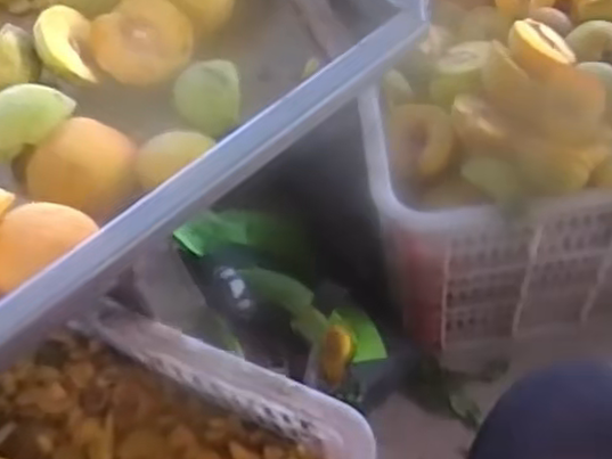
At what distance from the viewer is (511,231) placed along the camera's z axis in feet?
2.127

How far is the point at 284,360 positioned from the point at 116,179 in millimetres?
245

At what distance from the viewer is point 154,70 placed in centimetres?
56.4

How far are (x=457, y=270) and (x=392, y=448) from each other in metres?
0.238

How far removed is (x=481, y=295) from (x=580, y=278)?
0.359ft

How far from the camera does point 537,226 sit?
2.117 ft

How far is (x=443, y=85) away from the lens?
0.686m

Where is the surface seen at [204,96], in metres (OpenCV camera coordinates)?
(-0.063, -0.089, 0.527)

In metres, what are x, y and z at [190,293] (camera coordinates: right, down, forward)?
(-0.082, 0.048, 0.608)

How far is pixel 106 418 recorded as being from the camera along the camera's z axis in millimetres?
675

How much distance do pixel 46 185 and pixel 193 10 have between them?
158 millimetres

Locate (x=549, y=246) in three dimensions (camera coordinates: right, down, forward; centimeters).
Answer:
(22.9, 1.7, 68.4)

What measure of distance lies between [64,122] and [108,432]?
278 millimetres

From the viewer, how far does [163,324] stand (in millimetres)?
626

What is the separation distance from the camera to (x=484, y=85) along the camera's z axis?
2.153 feet

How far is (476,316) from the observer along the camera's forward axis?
801mm

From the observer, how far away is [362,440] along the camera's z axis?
535 mm

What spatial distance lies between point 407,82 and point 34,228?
0.370 metres
